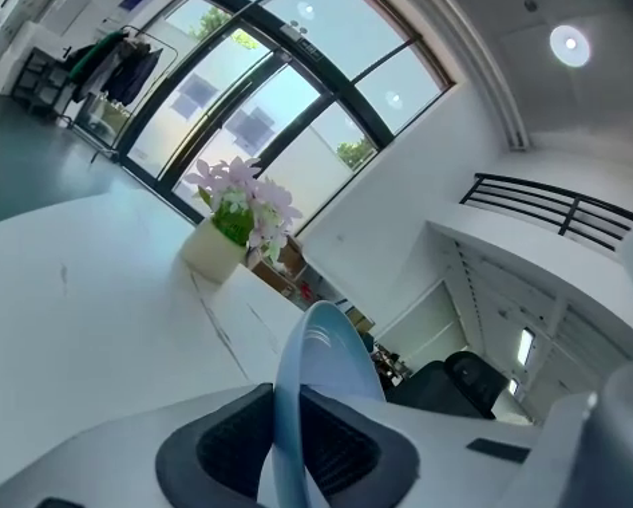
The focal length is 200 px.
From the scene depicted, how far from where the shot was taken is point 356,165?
2.74m

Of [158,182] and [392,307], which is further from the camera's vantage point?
[392,307]

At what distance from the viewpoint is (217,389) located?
0.16 m

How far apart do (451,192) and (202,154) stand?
347.0 centimetres

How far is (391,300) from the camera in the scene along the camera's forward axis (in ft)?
10.61

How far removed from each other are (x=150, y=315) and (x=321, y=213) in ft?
8.45

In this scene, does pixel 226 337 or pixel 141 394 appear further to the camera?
pixel 226 337

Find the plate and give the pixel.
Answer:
(336, 357)

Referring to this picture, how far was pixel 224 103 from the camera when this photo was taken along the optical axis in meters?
2.00

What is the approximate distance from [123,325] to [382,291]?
10.695 ft

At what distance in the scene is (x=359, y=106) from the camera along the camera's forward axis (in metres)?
2.45

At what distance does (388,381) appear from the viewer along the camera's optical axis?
335.6 centimetres

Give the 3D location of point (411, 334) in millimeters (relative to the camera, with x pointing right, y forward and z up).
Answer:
(1965, 3784, -1556)

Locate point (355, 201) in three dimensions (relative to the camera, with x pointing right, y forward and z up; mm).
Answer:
(492, 2575, 659)

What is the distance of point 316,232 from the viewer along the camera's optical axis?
2556 millimetres

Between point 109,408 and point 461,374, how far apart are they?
45.18 inches

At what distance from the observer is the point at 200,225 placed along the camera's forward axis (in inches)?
11.74

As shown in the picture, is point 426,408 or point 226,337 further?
point 426,408
